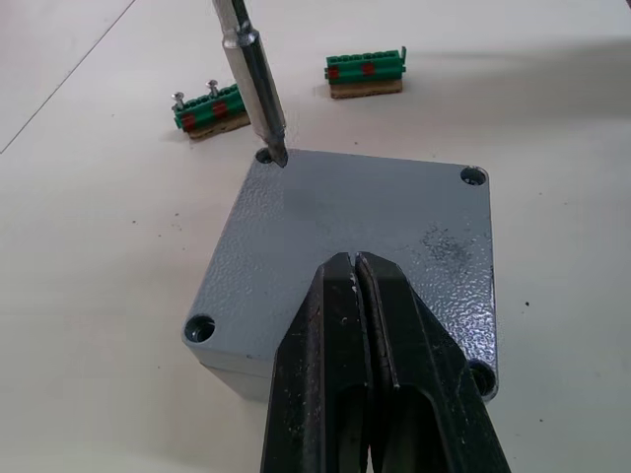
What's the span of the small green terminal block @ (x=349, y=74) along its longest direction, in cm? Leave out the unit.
4.8
